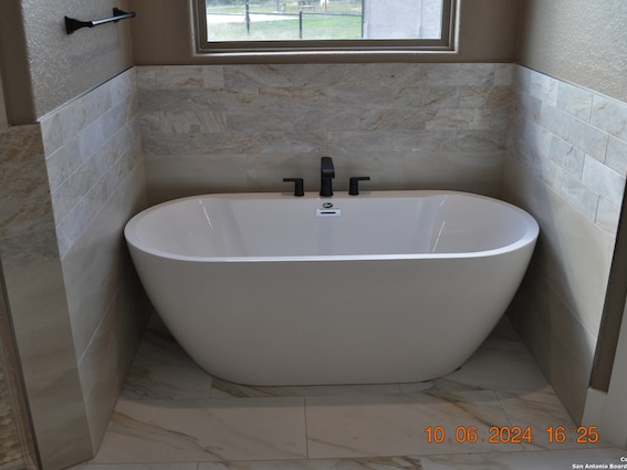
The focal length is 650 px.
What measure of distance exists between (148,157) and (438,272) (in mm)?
1518

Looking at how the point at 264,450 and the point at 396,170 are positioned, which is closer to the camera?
the point at 264,450

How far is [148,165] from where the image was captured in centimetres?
309

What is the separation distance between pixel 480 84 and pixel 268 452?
6.16 ft

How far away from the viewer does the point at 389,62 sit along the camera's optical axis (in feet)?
9.77

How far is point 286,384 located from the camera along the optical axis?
8.61ft

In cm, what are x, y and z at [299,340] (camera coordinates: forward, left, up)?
(248, 5, -40)

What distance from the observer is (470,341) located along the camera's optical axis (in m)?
2.59

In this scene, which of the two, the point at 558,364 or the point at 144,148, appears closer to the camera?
the point at 558,364

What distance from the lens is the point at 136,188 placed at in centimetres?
294

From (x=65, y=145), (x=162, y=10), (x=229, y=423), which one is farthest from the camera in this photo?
(x=162, y=10)

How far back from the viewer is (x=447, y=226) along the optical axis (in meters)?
3.02

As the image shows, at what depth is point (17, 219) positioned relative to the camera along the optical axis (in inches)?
73.1

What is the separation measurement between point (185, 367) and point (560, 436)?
1491 mm

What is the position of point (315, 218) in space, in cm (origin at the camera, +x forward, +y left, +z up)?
(305, -1, 8)

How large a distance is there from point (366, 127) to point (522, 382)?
4.33 ft

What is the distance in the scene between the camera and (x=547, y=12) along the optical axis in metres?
2.62

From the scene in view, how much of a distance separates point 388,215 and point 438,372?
0.78 meters

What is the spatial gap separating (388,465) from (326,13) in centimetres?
198

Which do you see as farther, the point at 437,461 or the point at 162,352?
the point at 162,352

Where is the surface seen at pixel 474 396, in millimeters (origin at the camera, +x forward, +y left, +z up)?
(2565, -633, -633)

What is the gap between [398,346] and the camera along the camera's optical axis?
252 cm

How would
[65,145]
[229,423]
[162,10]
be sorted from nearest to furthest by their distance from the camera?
1. [65,145]
2. [229,423]
3. [162,10]
